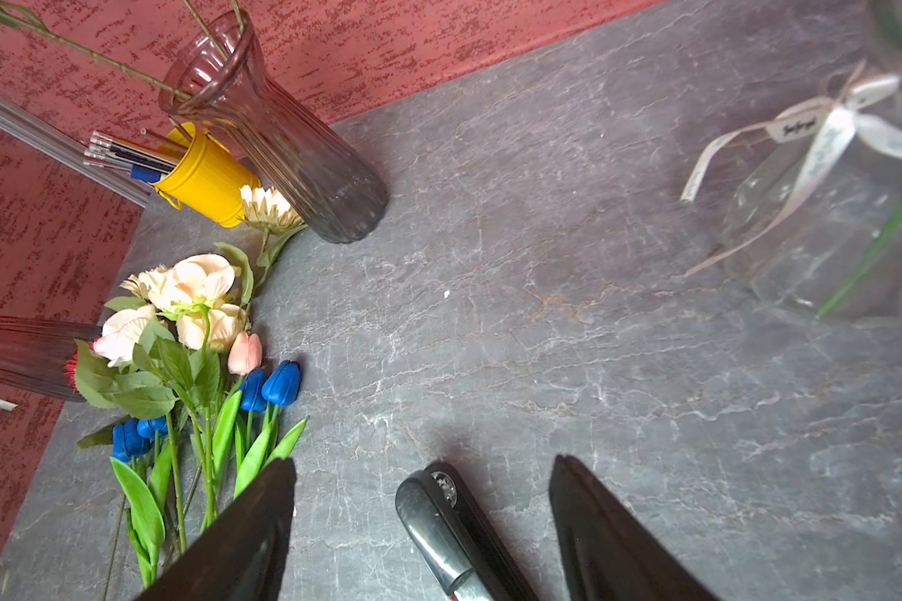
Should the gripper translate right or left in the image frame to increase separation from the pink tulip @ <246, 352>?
right
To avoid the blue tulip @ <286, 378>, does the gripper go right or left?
right
